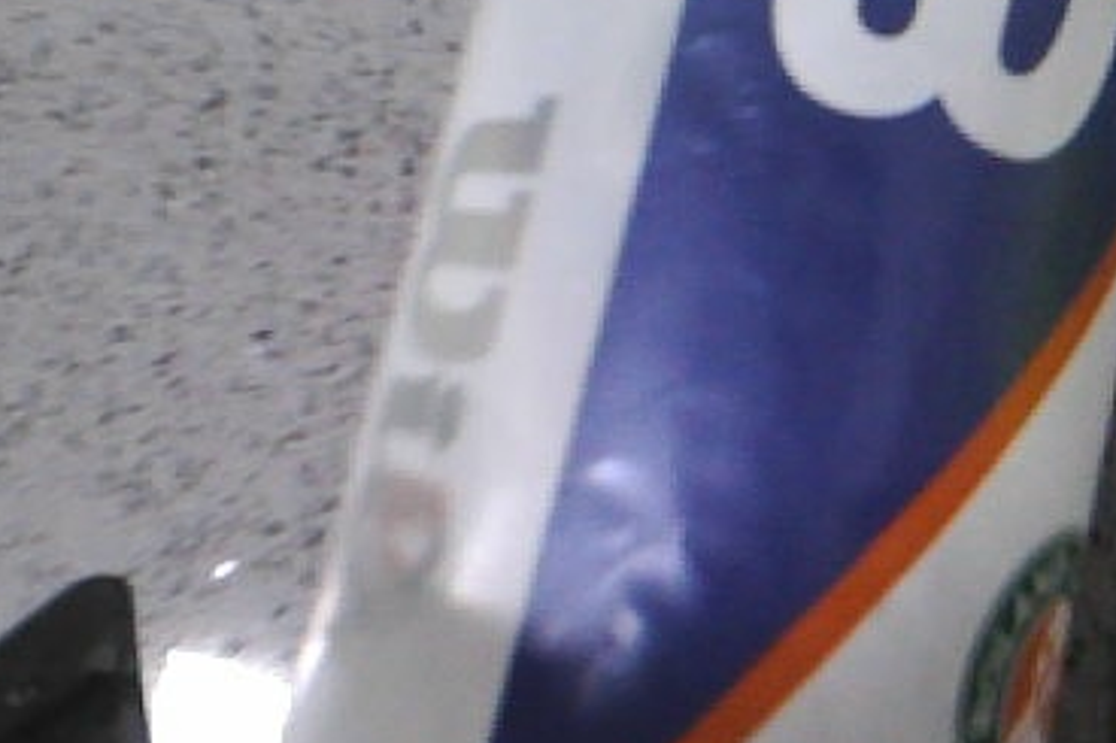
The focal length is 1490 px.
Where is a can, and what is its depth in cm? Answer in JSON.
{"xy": [677, 680], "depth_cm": 11.8}
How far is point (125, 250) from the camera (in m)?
0.22
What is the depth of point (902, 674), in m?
0.12
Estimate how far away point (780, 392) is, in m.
0.12
